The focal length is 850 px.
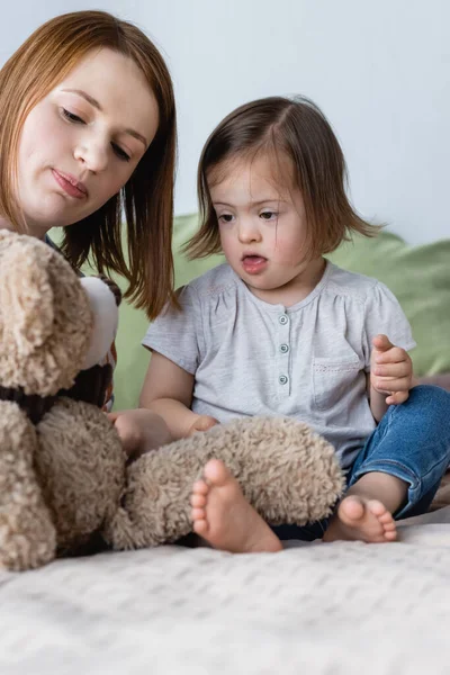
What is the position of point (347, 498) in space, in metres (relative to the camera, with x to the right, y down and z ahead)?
(0.11, 0.15, 0.80)

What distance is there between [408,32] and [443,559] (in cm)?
151

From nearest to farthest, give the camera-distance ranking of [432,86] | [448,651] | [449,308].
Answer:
[448,651] < [449,308] < [432,86]

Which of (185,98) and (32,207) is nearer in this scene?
(32,207)

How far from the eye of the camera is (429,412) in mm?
1052

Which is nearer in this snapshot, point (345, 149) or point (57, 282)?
point (57, 282)

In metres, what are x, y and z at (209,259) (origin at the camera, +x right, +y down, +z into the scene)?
(-0.03, -0.14, 1.57)

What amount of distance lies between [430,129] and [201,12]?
67 cm

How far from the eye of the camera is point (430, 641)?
50 cm

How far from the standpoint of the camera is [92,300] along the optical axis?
0.70 meters

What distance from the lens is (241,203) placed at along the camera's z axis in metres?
1.17

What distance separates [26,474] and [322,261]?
0.77m

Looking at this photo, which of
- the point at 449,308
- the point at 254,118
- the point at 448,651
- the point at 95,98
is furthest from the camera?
the point at 449,308

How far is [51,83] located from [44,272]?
497 millimetres

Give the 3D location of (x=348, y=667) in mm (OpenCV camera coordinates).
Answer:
(66, 178, 460)

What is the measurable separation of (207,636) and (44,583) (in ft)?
0.51

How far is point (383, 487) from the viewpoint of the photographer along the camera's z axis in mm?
941

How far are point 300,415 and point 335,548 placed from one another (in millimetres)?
451

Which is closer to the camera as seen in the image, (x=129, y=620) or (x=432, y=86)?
(x=129, y=620)

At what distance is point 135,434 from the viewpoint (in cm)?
91

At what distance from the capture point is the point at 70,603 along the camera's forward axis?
0.57 m

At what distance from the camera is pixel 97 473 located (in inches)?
27.4

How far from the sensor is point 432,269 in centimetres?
167
